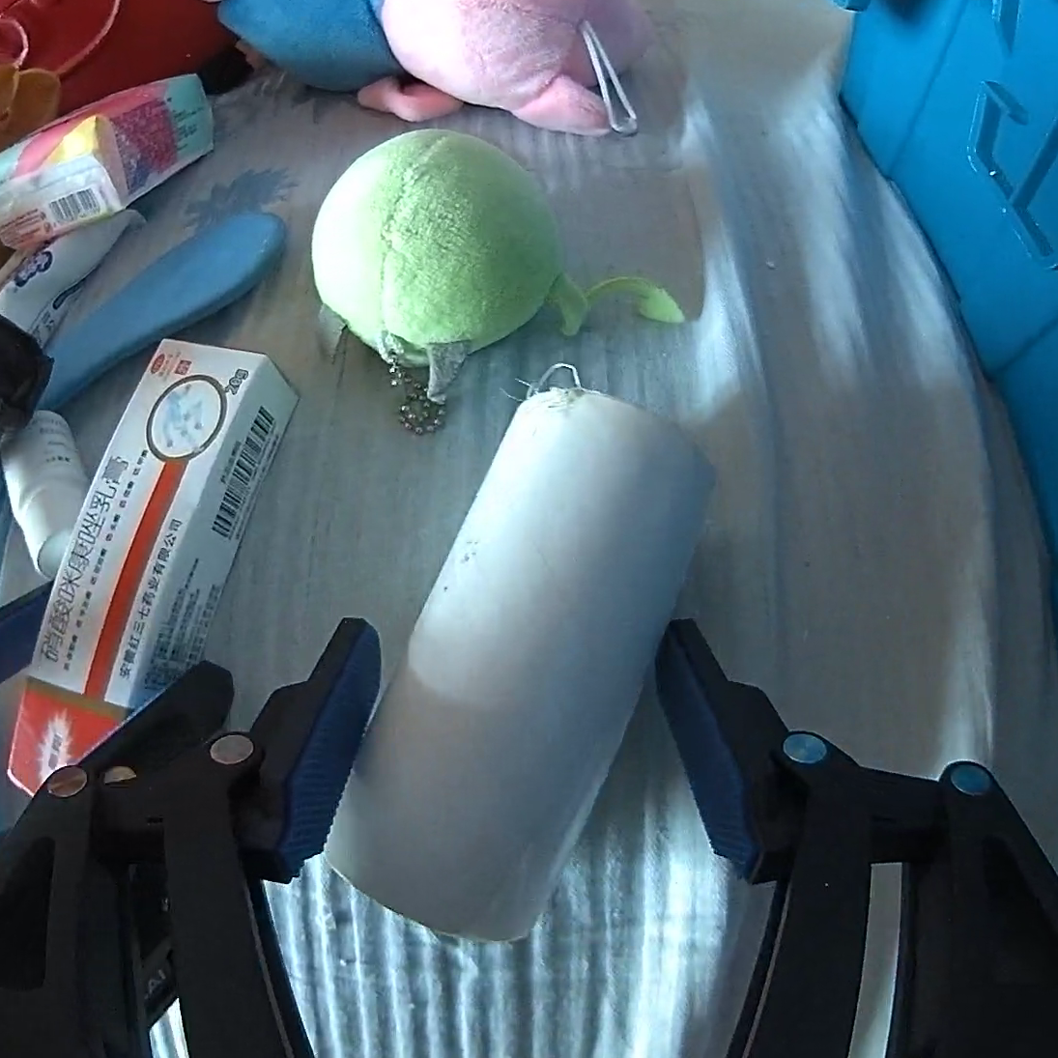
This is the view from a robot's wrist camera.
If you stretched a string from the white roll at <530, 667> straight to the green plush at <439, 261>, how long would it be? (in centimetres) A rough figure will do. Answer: 9 cm
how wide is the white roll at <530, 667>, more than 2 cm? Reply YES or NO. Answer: YES
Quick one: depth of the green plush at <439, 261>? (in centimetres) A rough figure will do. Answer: 13 cm
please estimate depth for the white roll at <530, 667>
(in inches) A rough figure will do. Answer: 4 in
